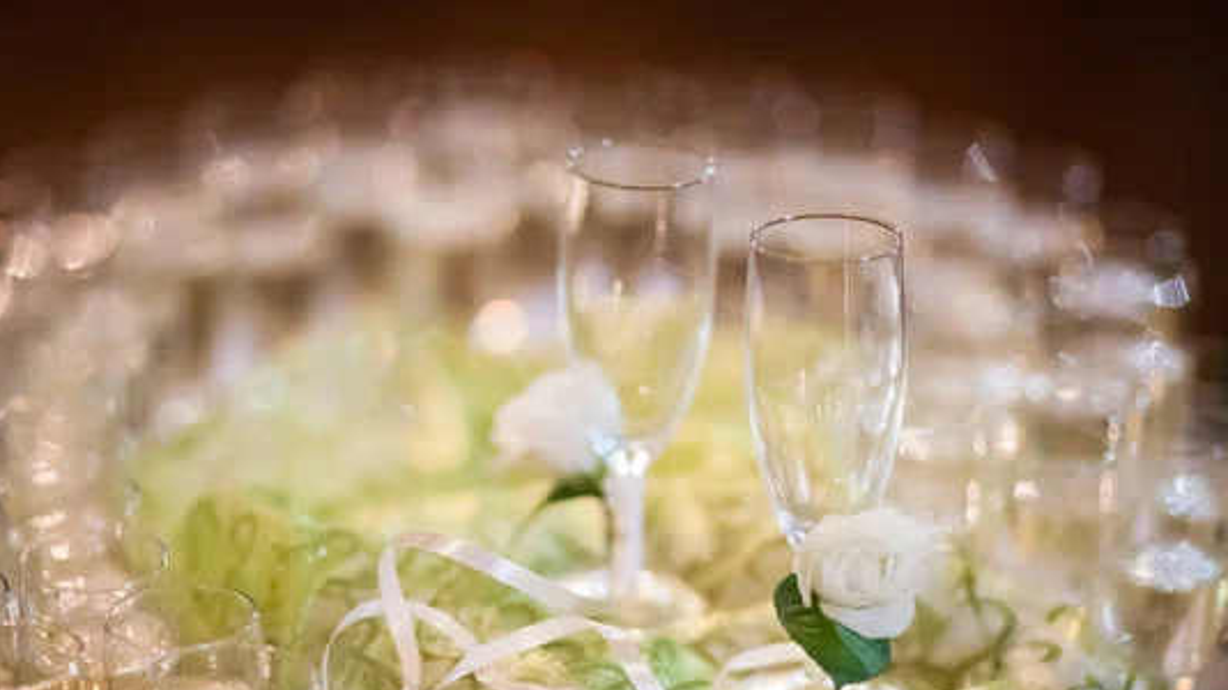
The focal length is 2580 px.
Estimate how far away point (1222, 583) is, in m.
0.99
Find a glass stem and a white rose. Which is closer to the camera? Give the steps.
Glass stem: at (626, 520), depth ~ 104.9 cm
White rose: at (868, 569), depth ~ 89.3 cm
Compare the depths: 89.3 < 104.9
Closer: white rose
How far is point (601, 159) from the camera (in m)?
1.04
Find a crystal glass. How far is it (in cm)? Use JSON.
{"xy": [824, 417], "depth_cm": 92.6}
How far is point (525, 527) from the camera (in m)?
1.09
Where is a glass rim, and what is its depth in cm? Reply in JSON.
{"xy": [826, 217], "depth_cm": 93.1}
